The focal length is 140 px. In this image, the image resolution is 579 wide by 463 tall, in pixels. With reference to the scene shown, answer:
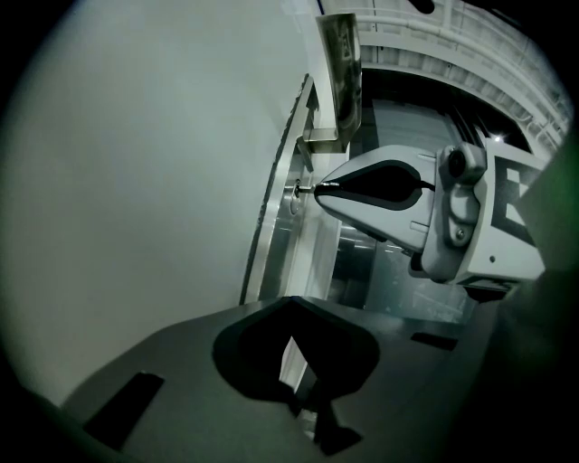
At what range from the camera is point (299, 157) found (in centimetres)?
13.7

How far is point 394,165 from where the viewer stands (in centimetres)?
9.1

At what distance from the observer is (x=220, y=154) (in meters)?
0.064

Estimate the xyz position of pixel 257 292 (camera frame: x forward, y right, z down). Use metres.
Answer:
(0.100, -0.025, 0.048)

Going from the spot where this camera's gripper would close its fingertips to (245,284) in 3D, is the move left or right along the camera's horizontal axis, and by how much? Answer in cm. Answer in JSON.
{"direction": "left", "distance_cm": 4.3}

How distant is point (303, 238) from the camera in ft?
0.566

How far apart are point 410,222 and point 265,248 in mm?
110

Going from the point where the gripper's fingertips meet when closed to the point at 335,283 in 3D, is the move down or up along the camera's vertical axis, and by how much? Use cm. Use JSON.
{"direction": "down", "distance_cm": 15.4}

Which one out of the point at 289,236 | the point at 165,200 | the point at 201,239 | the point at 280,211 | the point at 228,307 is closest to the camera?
the point at 165,200

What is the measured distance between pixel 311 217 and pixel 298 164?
0.071 meters

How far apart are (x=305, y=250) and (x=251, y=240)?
8.5cm

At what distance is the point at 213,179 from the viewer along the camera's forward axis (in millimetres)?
65

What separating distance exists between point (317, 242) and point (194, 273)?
0.486 feet

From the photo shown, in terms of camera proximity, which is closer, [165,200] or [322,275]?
[165,200]

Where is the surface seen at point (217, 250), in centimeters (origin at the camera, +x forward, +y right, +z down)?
(7.5, -4.3, 1.1)

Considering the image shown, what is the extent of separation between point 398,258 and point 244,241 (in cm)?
61.4

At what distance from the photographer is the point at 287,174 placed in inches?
4.48

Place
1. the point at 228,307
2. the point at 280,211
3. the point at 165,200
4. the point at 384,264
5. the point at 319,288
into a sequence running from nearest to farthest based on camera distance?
the point at 165,200 < the point at 228,307 < the point at 280,211 < the point at 319,288 < the point at 384,264

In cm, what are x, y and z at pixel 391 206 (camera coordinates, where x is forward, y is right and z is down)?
(8.8, 7.7, -1.8)

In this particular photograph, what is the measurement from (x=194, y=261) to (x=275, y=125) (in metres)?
0.124

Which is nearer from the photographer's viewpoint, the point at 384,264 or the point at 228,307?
the point at 228,307

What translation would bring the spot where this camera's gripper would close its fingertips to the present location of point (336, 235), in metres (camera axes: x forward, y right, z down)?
(0.126, 0.075, -0.045)

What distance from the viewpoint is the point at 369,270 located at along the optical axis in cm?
48.7

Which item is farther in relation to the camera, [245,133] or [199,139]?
[245,133]

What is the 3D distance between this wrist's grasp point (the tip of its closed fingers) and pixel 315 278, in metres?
0.081

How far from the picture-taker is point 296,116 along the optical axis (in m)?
0.126

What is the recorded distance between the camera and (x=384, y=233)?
0.090 metres
